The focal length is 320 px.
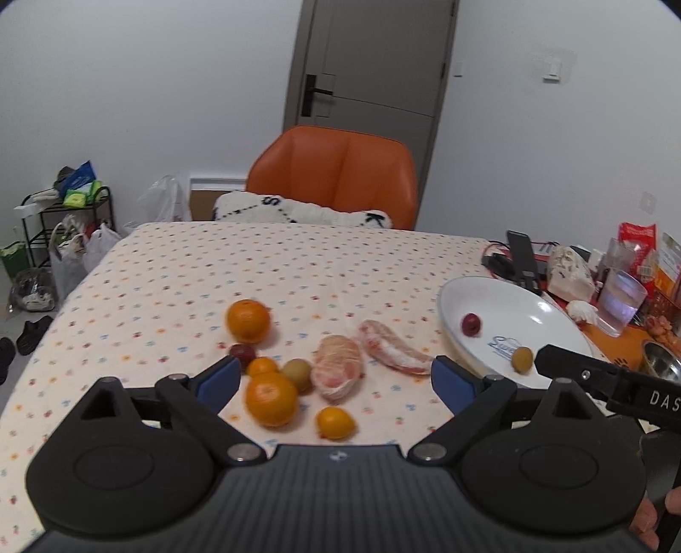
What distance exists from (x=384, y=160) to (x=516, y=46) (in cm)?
99.3

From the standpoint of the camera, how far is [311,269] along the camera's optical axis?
0.426 meters

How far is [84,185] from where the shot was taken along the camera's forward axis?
129.6cm

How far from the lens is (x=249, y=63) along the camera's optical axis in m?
1.305

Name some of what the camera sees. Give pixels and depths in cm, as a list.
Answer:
- white plate (549, 313): 35.5 cm
- yellow-green fruit (522, 358): 28.7 cm
- red fruit (471, 323): 32.5 cm

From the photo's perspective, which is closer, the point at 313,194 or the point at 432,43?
the point at 313,194

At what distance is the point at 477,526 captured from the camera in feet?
0.122

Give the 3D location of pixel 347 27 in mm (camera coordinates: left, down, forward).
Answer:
(-46, -1366, 1273)

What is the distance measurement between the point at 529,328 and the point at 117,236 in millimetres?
1598

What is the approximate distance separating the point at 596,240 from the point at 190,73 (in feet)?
6.346

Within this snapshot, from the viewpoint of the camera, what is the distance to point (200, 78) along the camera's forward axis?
4.213ft

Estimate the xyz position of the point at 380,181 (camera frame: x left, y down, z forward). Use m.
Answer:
(-0.113, -0.276, 0.818)

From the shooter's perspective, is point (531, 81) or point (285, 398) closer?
point (285, 398)

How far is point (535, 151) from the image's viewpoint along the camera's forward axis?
989 mm

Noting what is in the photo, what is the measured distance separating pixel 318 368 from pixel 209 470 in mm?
199

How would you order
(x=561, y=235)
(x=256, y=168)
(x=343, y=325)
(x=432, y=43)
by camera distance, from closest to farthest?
1. (x=343, y=325)
2. (x=256, y=168)
3. (x=561, y=235)
4. (x=432, y=43)

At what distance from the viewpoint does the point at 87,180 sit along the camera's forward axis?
4.308 feet

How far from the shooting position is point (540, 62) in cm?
84.0
